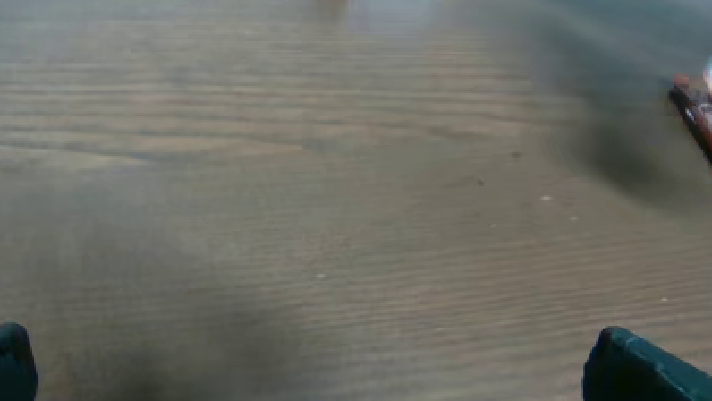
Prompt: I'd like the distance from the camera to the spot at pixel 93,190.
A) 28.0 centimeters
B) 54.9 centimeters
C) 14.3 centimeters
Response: A) 28.0 centimeters

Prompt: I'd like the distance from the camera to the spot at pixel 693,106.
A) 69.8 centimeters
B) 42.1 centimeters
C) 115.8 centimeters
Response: B) 42.1 centimeters

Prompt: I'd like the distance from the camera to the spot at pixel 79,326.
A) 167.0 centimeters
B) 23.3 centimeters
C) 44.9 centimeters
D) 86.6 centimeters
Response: B) 23.3 centimeters

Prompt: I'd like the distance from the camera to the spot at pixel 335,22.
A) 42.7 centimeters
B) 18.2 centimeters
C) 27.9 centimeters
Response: A) 42.7 centimeters

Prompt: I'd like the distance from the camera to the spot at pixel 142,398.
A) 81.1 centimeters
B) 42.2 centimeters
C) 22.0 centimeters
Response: C) 22.0 centimeters

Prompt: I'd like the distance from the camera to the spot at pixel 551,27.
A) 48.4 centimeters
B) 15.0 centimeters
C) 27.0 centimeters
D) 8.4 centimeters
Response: A) 48.4 centimeters

